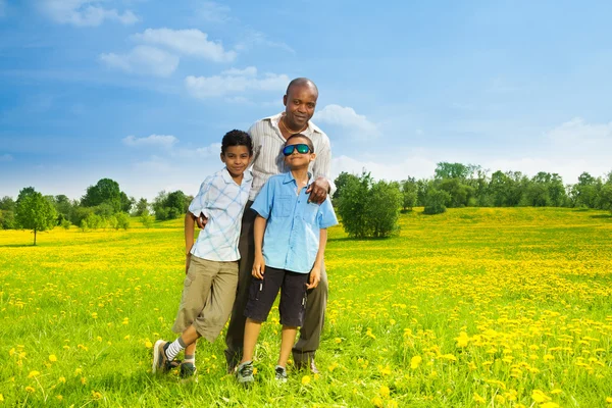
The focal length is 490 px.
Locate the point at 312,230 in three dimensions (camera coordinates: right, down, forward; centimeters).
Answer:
(6, 24, 452)

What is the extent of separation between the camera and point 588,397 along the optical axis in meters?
4.24

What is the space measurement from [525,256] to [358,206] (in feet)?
77.4

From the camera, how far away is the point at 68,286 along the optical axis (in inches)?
523

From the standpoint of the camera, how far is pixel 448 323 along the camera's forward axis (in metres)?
7.14

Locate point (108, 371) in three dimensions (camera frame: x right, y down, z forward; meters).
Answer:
(-2.08, 1.76, 5.13)

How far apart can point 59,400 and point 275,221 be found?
2.48 meters

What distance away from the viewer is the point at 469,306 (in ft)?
30.3

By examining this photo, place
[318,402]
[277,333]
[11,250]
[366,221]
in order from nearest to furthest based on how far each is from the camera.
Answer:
[318,402]
[277,333]
[11,250]
[366,221]

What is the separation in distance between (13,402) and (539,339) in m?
5.64

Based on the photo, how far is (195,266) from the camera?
461 cm

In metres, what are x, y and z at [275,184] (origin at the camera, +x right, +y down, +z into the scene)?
(-0.28, -0.18, 4.48)

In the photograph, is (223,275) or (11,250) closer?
(223,275)

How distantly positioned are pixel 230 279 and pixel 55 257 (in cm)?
2452

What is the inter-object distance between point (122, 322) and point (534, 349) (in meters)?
5.74

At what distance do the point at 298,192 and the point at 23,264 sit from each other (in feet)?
68.2

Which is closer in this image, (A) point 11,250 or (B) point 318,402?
(B) point 318,402

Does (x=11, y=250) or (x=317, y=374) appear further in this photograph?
(x=11, y=250)

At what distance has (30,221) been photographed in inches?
1801

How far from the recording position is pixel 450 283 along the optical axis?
44.4 ft

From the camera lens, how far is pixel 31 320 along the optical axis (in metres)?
8.24

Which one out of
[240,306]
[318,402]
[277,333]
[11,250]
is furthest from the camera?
[11,250]

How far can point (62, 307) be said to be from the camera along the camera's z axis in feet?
31.9
